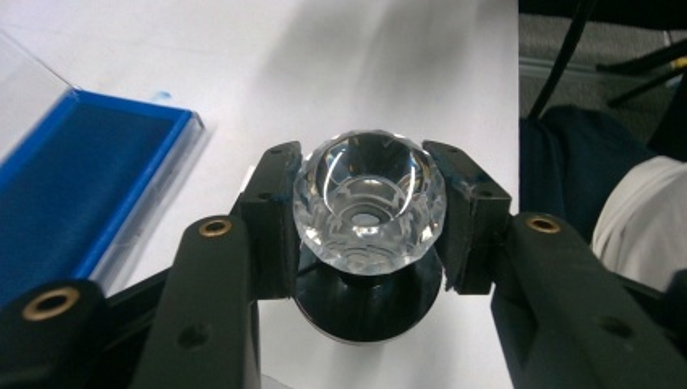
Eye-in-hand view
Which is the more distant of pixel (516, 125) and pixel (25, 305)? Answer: pixel (516, 125)
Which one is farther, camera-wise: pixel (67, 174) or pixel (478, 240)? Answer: pixel (67, 174)
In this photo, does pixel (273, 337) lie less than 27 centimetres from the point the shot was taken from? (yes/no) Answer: yes
